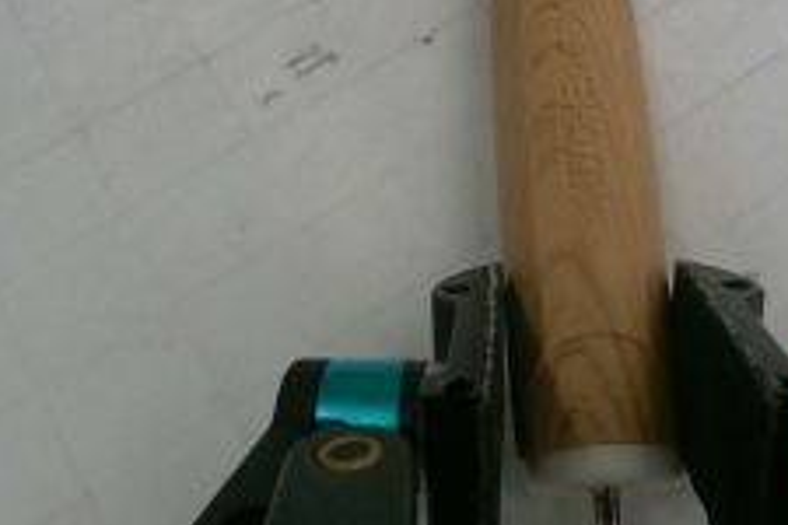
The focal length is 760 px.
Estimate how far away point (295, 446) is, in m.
0.067
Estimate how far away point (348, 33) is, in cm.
13.4
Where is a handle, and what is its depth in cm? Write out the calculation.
Location: (579, 204)
Opposite edges: (497, 188), (654, 176)
Size in the image = sqrt((654 - 497)**2 + (188 - 176)**2) = 157 px
Physical size ~ 2.0 cm
Depth = focal length * physical size / size in the image = 760 * 2.0 / 157 = 9.7 cm
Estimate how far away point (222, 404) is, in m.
0.113
